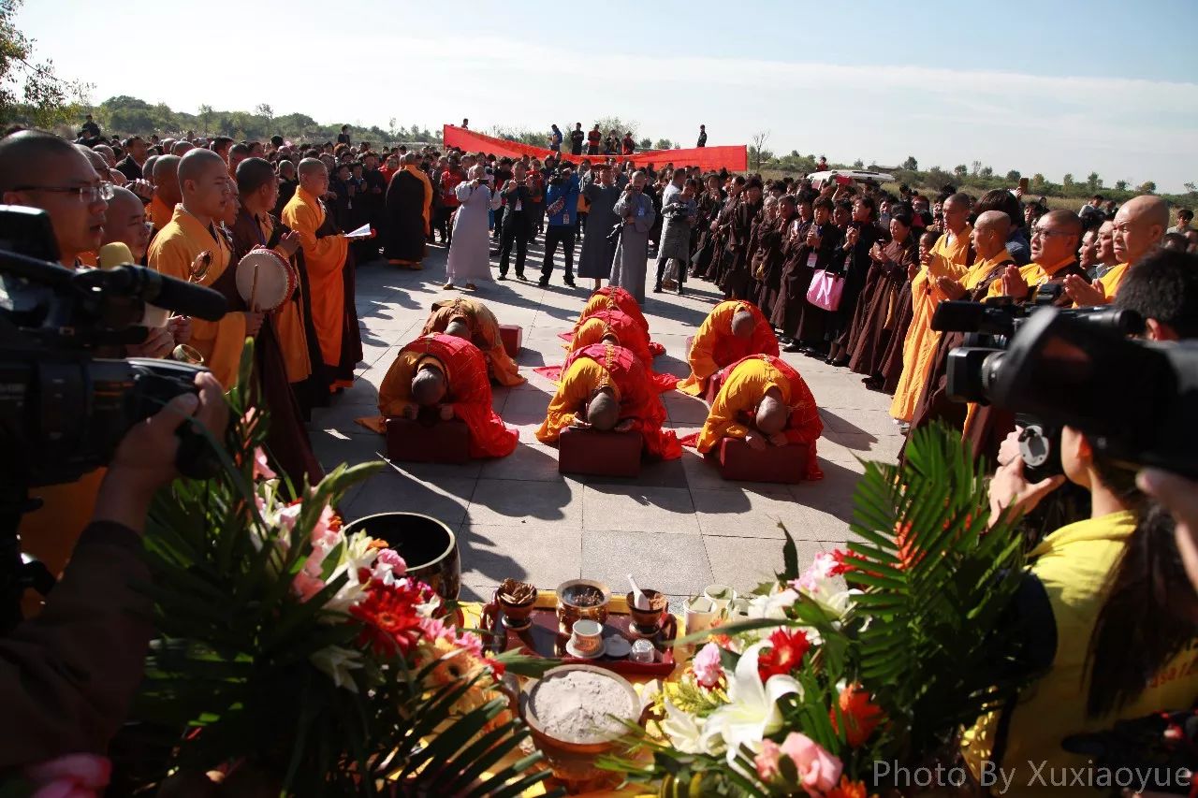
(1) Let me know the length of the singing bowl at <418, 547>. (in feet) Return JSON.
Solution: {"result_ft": 0.9}
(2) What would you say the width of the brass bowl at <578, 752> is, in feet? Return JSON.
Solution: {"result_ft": 0.8}
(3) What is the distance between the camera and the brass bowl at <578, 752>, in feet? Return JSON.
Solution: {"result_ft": 6.2}
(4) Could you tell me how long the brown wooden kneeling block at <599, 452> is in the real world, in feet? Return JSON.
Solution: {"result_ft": 1.3}
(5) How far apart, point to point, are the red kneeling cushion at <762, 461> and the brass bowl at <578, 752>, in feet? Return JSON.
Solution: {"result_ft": 9.9}
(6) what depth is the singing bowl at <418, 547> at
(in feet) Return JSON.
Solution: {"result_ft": 7.8}
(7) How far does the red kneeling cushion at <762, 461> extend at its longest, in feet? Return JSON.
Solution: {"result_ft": 1.4}
